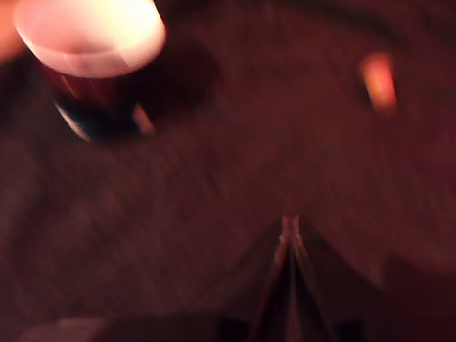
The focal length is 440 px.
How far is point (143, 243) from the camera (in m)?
0.268
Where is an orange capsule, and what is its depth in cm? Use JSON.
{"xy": [380, 79], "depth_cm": 36.8}
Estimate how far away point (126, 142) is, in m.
0.313
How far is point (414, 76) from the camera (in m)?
0.398
